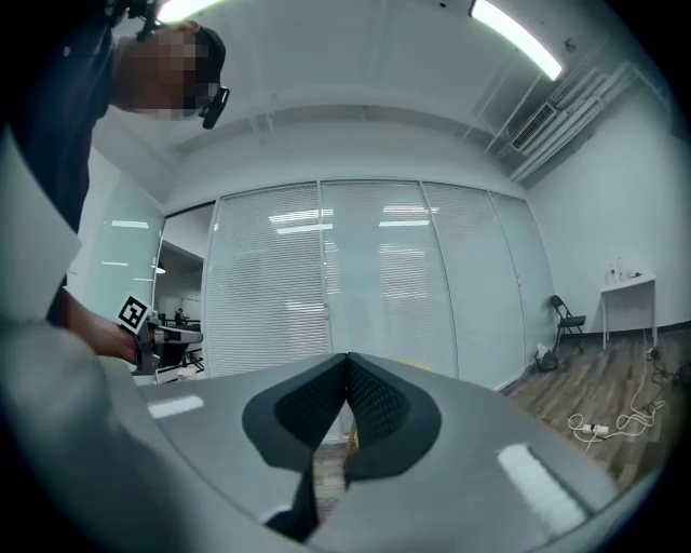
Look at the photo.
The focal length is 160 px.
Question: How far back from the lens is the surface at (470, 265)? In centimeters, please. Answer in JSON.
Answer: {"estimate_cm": 148}

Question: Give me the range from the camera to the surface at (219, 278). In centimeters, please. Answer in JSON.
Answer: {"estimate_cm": 134}

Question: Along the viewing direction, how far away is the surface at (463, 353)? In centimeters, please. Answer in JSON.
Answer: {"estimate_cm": 127}

